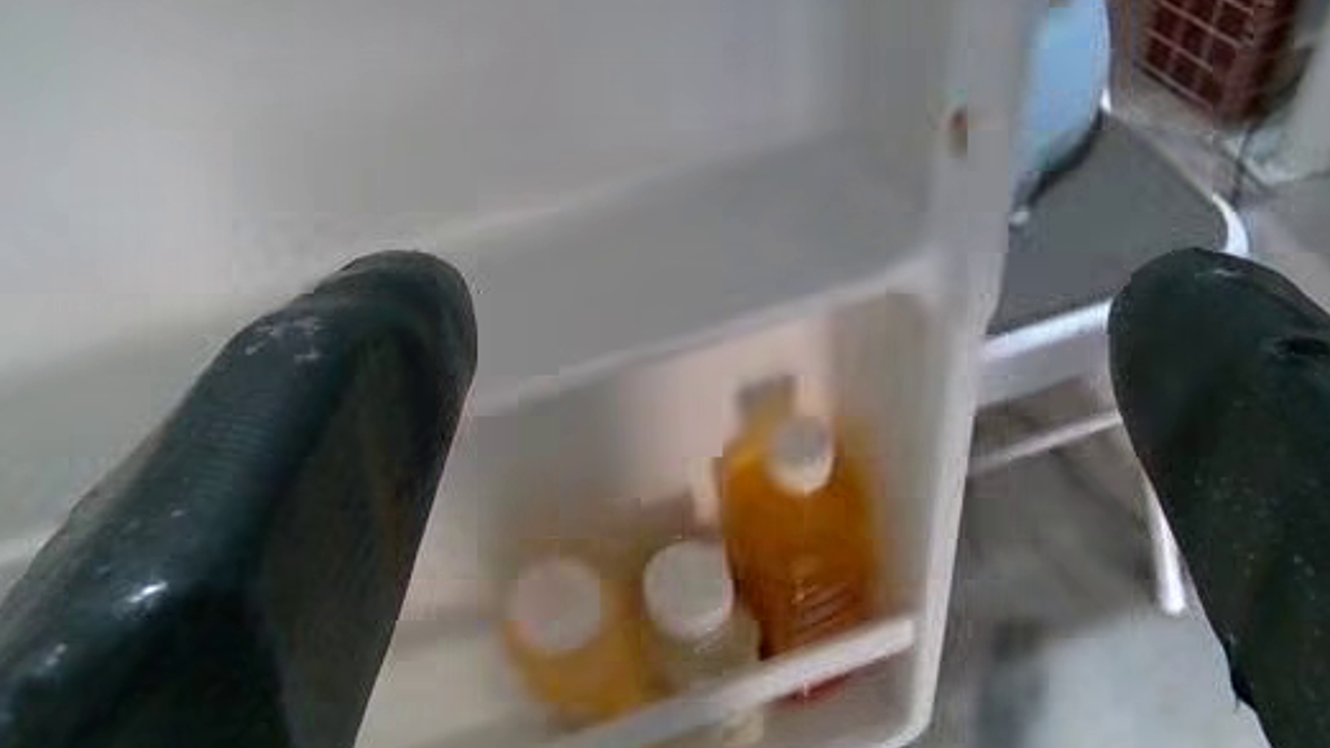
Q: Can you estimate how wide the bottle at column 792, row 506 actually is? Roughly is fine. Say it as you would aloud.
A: seventy-one millimetres
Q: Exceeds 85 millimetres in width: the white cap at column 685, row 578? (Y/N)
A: N
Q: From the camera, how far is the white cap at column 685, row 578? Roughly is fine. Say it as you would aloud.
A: four hundred eighty-two millimetres
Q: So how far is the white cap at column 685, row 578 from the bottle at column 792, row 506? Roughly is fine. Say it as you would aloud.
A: sixty millimetres
